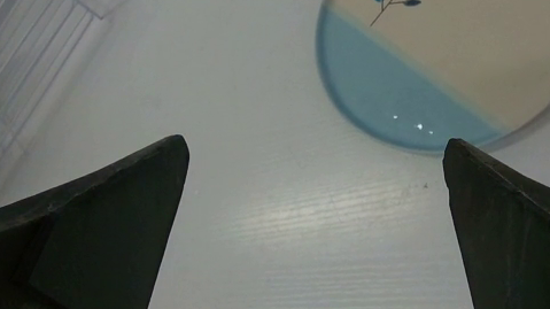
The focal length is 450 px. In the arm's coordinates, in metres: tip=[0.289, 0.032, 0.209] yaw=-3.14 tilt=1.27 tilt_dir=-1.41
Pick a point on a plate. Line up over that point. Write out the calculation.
Plate: pixel (454, 21)
Going straight down, the gripper lands at: (452, 207)
Gap right in the image ≈ 0.015 m
Gap up in the image ≈ 0.138 m
Image right, in the arm's axes = (cos(yaw), sin(yaw)) = (cos(-3.14), sin(-3.14)) = (-1.000, -0.002)
Image up, in the arm's axes = (-sin(yaw), cos(yaw)) = (0.002, -1.000)
Move = gap right × image right + gap up × image up = 0.015 × (-1.000, -0.002) + 0.138 × (0.002, -1.000) = (-0.015, -0.138) m
New position = tip + move = (0.289, 0.032) + (-0.015, -0.138) = (0.274, -0.106) m
Length of the move = √((-0.015)² + (-0.138)²) = 0.139 m
Lined up to begin with (within 0.02 m)? 0.139 ≥ 0.02, so no
